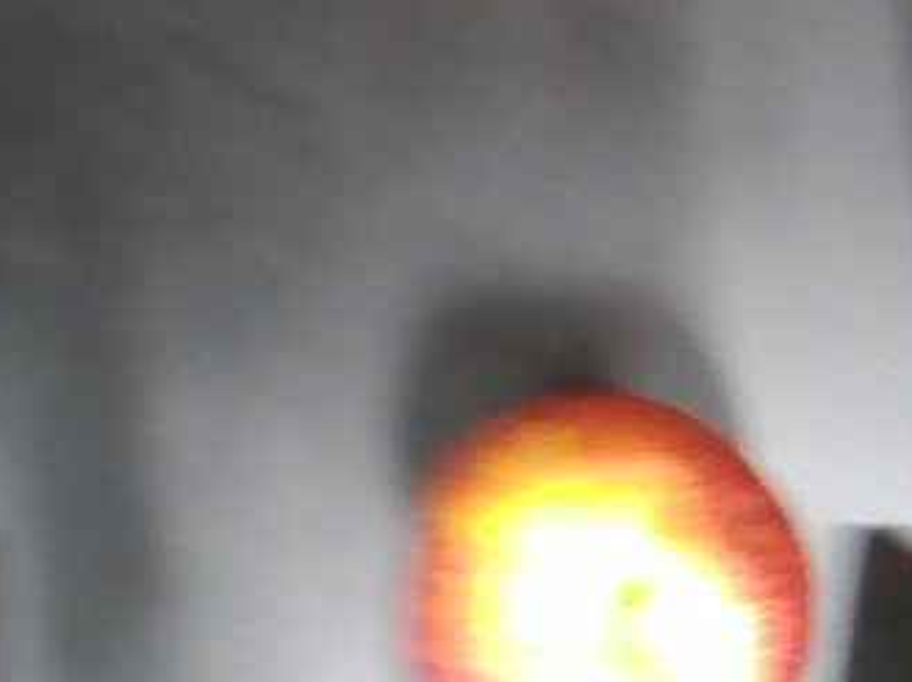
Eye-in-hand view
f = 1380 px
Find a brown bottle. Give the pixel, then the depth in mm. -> Not in this picture
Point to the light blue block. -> Light blue block not visible
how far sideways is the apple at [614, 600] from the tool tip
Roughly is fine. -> Right 32 millimetres
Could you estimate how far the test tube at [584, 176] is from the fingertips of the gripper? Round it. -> Not in the image
